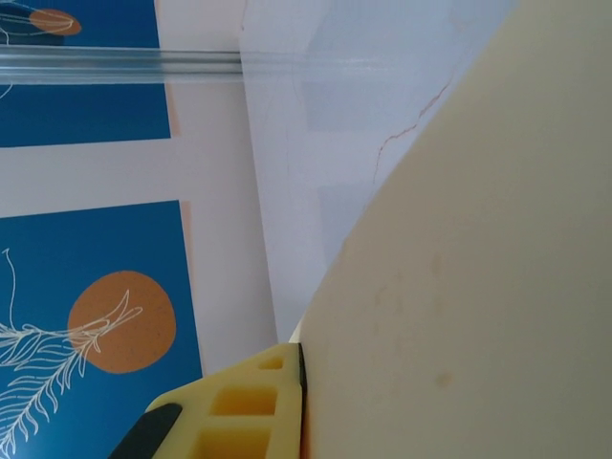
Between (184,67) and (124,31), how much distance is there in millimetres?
107

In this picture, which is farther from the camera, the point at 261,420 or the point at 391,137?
the point at 391,137

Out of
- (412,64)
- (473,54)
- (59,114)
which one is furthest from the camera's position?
(59,114)

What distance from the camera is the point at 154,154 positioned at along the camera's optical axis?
2.090 feet

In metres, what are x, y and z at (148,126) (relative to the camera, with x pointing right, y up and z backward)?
(-0.265, 0.175, -0.637)

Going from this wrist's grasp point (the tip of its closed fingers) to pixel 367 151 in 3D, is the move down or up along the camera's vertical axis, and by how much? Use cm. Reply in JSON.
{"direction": "up", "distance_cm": 8.7}

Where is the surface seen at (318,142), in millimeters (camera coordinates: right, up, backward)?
(13, 79, -340)

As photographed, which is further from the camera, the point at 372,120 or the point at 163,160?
the point at 163,160

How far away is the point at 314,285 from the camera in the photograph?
1.331 ft

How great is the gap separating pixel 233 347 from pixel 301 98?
44.9 centimetres

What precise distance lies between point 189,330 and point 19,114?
0.435m

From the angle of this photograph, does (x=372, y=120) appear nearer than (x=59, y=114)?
Yes

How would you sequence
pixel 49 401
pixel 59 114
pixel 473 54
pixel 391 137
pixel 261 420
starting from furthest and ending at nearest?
pixel 59 114 → pixel 49 401 → pixel 391 137 → pixel 473 54 → pixel 261 420

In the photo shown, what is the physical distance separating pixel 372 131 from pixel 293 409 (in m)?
0.213

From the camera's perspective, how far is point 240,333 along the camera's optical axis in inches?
25.69

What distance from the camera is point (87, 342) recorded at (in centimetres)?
58.3

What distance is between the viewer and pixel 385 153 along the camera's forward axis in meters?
0.235

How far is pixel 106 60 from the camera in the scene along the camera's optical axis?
609mm

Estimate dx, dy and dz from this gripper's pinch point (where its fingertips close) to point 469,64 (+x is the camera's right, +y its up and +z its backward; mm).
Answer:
(70, 105, -67)

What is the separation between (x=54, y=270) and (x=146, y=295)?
0.143m

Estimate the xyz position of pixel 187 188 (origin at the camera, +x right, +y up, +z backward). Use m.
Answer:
(-0.201, 0.070, -0.649)

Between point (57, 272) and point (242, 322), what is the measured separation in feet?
0.990

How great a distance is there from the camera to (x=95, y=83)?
24.29 inches

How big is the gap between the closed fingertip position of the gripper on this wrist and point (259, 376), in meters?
0.023

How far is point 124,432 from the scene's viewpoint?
587 millimetres

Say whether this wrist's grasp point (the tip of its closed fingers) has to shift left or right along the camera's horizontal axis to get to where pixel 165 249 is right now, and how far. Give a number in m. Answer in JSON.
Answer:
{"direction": "left", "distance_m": 0.234}

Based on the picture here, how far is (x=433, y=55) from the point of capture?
0.182 m
